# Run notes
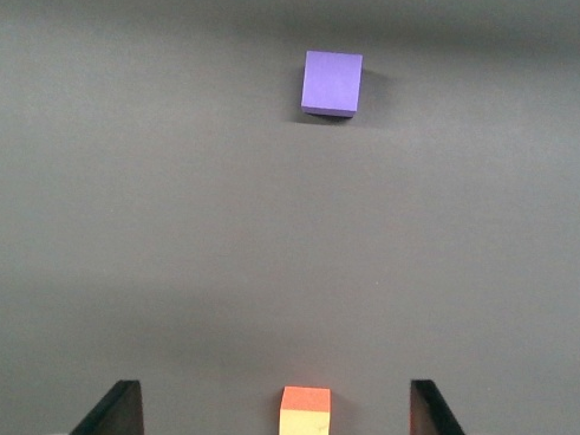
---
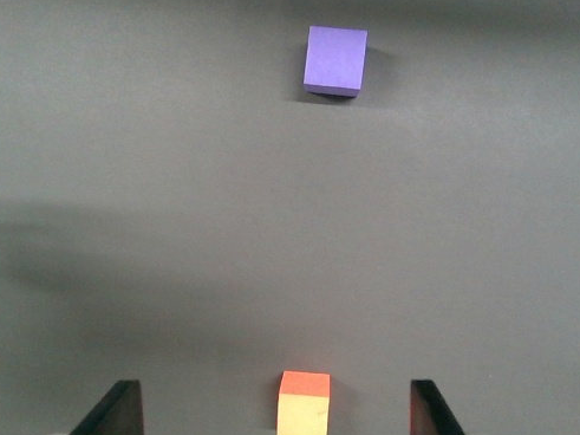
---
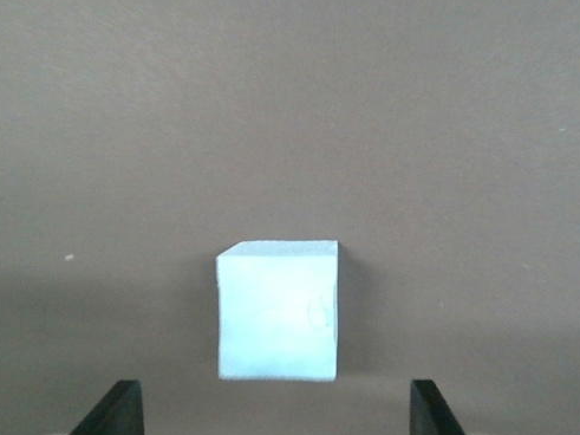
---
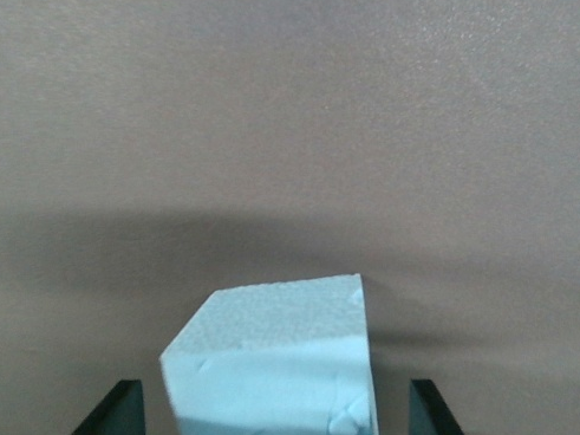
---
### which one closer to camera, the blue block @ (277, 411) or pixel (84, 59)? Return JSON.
{"answer": "blue block @ (277, 411)"}

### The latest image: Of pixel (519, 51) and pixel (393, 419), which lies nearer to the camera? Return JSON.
{"answer": "pixel (519, 51)"}

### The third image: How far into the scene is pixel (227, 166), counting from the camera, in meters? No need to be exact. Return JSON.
{"answer_m": 0.27}

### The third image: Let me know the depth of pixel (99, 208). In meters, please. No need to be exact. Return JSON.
{"answer_m": 0.28}

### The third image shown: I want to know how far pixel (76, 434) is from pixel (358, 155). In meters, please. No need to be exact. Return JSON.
{"answer_m": 0.20}

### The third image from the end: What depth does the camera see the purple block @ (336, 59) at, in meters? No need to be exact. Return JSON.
{"answer_m": 0.49}

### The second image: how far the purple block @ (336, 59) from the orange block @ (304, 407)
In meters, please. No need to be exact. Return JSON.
{"answer_m": 0.39}

